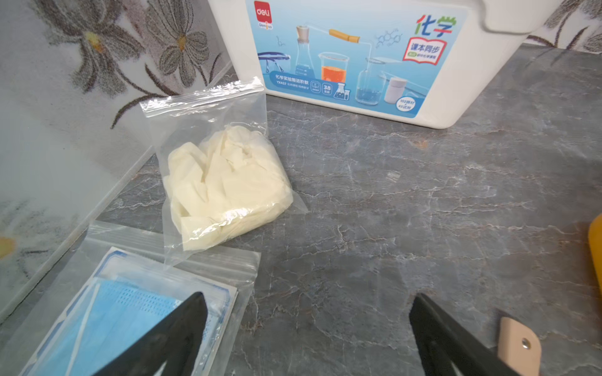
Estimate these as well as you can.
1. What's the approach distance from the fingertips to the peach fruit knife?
2.0 centimeters
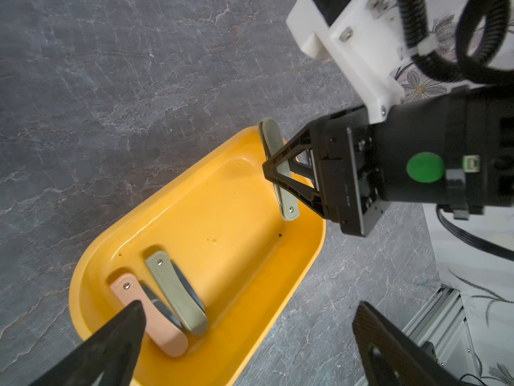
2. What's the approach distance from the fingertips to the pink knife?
7.3 centimeters
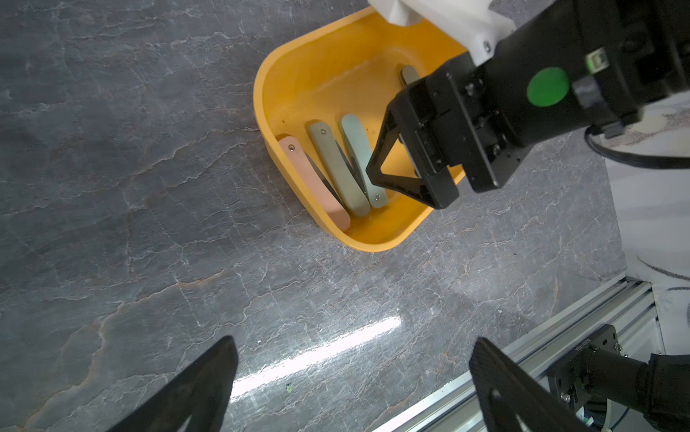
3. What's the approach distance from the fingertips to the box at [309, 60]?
17.7 centimeters
